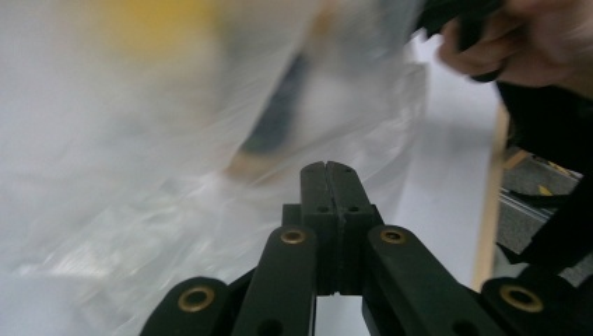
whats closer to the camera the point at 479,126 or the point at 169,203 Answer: The point at 169,203
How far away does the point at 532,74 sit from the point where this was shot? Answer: 0.208 meters
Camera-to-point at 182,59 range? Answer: 0.294 meters
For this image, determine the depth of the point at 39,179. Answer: 0.188 meters
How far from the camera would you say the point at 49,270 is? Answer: 0.156 meters
